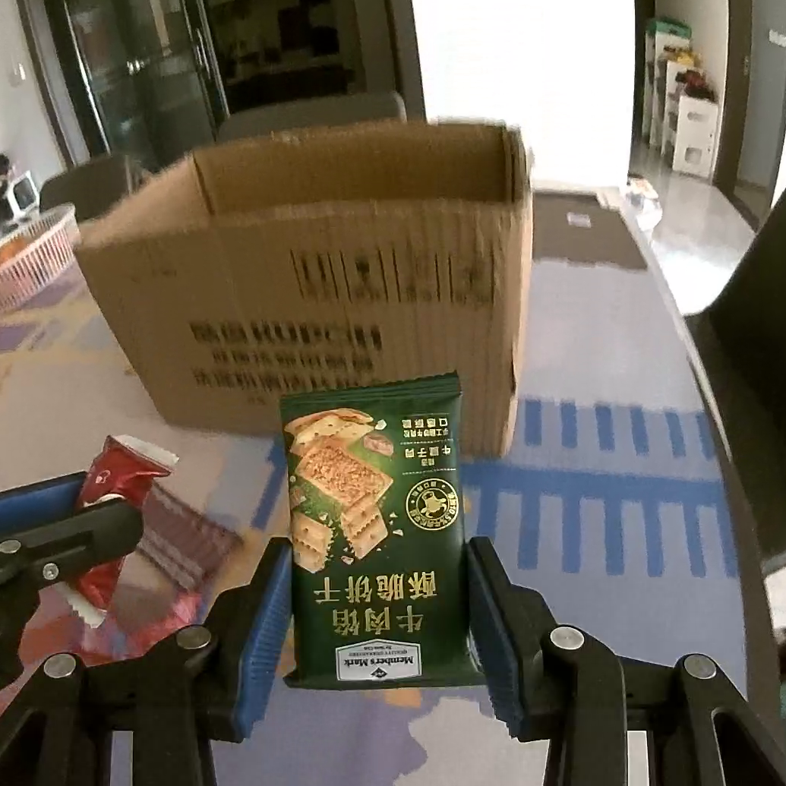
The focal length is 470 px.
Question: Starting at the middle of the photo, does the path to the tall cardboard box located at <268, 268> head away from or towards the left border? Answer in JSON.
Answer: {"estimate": "towards"}

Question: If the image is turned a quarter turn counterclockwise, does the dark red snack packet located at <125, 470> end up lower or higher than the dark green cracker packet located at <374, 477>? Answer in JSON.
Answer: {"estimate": "lower"}

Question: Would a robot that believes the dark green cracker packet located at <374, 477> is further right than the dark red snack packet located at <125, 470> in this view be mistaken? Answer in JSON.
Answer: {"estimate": "no"}

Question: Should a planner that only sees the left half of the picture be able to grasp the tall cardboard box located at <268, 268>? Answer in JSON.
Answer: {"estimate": "yes"}

